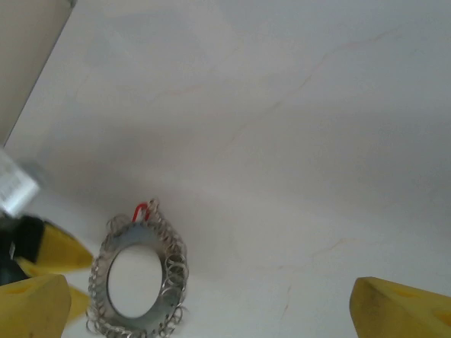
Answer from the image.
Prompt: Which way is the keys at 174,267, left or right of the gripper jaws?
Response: left

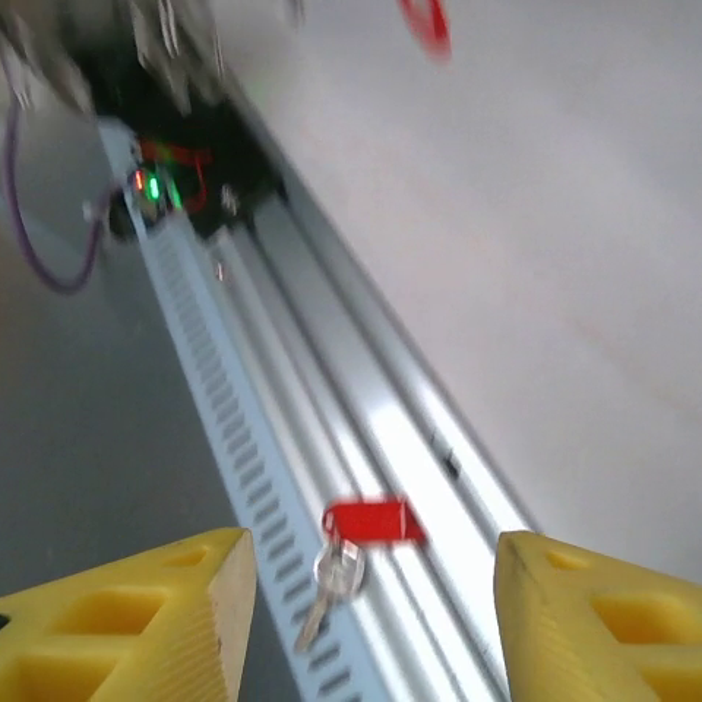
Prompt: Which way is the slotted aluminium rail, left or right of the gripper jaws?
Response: left

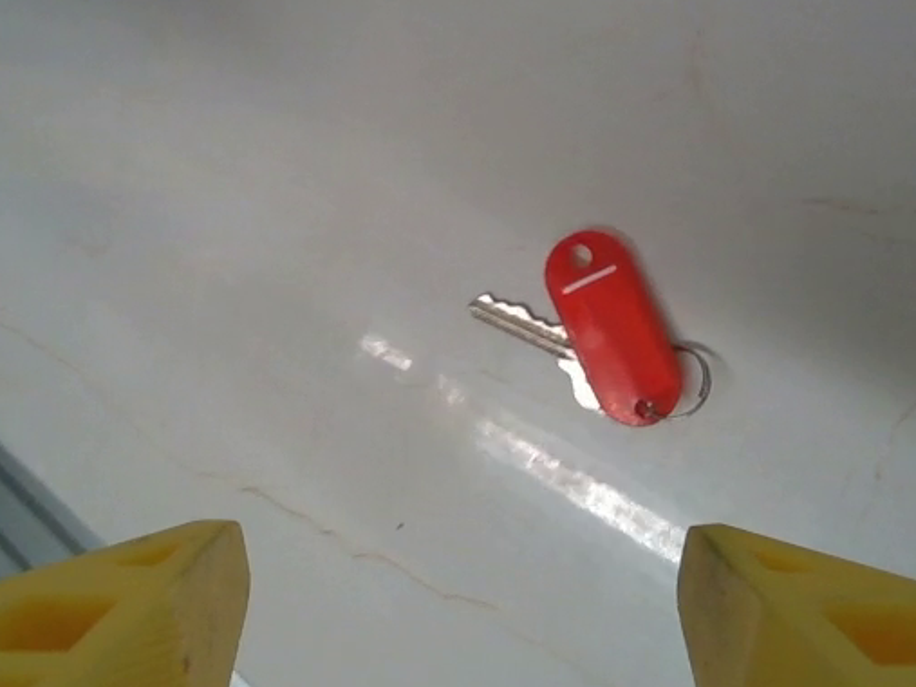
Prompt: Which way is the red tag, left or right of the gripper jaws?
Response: right

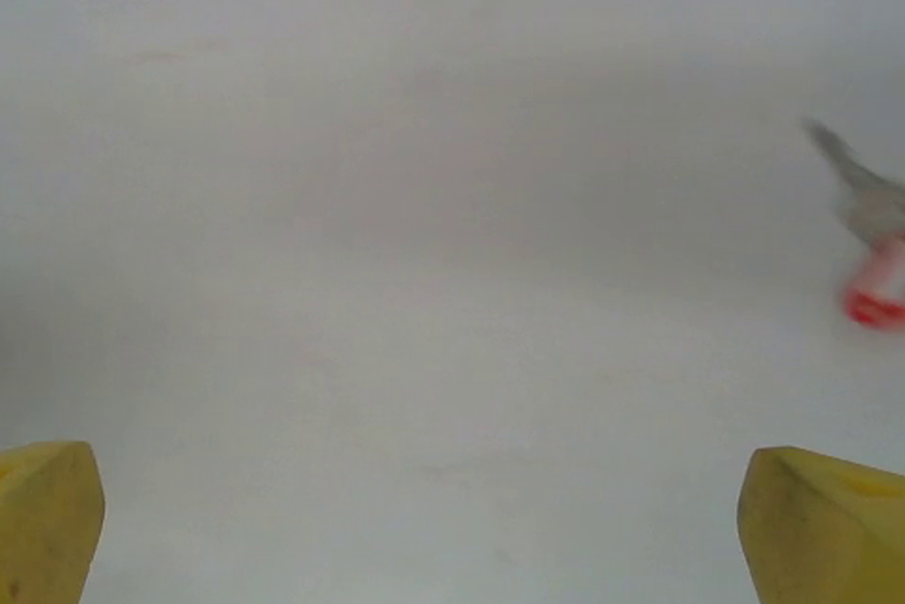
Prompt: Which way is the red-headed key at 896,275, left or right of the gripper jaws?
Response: right

